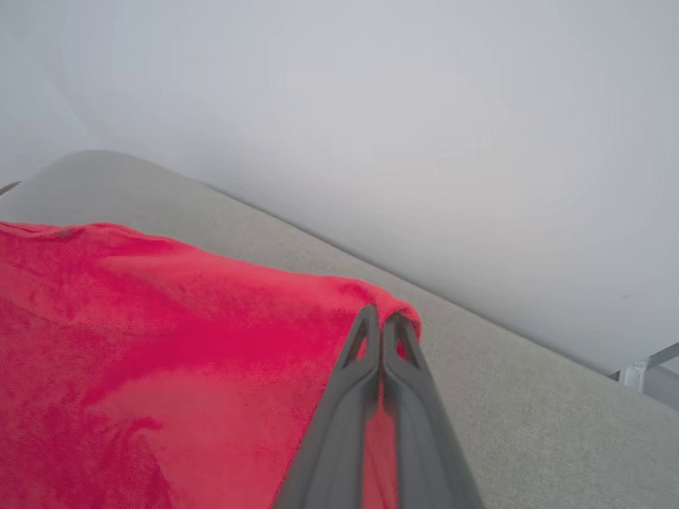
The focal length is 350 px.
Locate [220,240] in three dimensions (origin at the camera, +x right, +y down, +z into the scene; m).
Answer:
(-0.146, -0.017, 0.450)

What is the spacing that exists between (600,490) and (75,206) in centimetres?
68.0

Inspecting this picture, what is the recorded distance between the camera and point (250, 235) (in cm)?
46.3

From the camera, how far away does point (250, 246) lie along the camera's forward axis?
449 mm

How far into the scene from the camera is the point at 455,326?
1.198ft

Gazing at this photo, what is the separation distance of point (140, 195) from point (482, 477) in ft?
1.724

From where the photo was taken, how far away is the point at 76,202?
499 mm

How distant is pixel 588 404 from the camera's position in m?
0.330

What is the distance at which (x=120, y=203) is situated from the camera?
493 mm

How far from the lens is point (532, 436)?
12.26 inches

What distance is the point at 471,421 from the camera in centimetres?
31.9

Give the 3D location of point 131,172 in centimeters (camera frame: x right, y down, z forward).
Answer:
(-30.2, -11.9, 53.8)

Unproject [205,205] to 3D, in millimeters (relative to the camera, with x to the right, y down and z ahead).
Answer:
(-174, -64, 477)

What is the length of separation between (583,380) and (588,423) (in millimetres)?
44

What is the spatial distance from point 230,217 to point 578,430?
460 mm

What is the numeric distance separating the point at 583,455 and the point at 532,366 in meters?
0.089

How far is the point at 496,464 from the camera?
29.8cm
